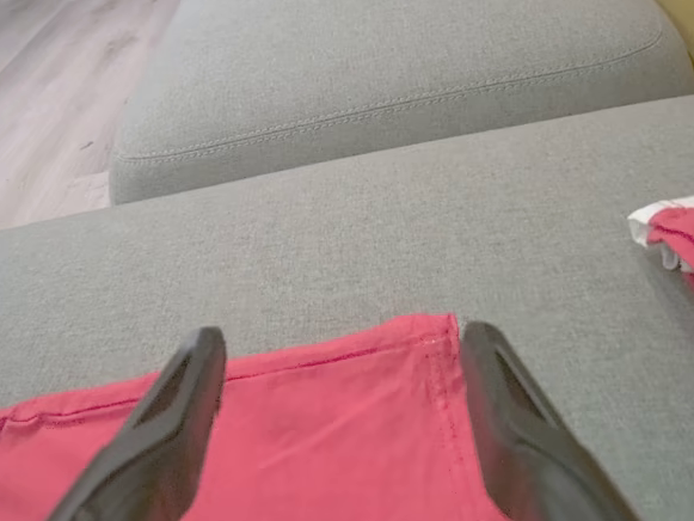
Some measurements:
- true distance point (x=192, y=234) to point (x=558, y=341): 216 millimetres
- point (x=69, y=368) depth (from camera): 275 millimetres
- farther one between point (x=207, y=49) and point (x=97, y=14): point (x=97, y=14)
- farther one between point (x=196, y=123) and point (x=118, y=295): point (x=196, y=123)
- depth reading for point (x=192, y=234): 350 millimetres
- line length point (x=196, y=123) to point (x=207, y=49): 125 millimetres
